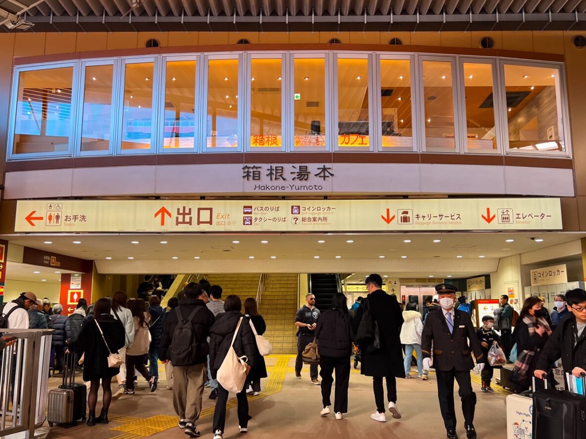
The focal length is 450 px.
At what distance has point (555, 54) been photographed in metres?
9.82

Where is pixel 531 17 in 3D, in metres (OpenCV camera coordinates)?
(4.99, -4.21, 9.39)

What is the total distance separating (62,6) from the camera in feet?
31.3

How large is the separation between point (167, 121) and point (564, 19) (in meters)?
8.52

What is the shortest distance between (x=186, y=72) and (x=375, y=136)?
13.9 ft

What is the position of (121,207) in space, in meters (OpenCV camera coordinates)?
(-3.37, -0.23, 8.91)

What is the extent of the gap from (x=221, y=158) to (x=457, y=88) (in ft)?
16.8

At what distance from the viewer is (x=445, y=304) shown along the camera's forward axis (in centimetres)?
493

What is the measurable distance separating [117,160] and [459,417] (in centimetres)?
771

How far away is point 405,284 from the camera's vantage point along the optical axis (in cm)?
1976

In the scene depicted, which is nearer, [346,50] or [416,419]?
[416,419]

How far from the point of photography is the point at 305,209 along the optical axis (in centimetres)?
882

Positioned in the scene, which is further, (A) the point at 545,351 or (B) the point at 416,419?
(B) the point at 416,419

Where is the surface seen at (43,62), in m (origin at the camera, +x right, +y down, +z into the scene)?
(-5.45, -3.43, 10.03)

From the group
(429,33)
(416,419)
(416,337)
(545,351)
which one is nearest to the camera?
(545,351)

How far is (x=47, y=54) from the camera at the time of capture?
10061mm

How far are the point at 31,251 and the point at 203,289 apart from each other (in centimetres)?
646

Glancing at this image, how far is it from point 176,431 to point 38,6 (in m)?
9.12

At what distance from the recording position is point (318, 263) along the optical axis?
45.0 ft

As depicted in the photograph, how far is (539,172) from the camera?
30.0ft

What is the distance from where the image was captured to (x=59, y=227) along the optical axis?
29.4 ft

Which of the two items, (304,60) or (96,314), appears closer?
(96,314)

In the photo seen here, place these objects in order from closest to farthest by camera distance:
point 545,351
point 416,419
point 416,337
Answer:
point 545,351
point 416,419
point 416,337
